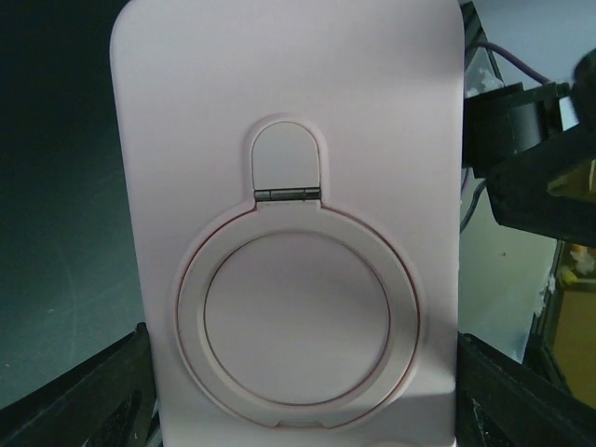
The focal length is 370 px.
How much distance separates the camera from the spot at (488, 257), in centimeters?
approximately 55.8cm

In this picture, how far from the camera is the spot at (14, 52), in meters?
approximately 0.194m

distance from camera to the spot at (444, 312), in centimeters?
approximately 8.3cm

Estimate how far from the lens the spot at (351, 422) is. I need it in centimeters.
approximately 8.5cm

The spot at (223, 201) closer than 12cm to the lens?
yes

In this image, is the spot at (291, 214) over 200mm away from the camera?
no

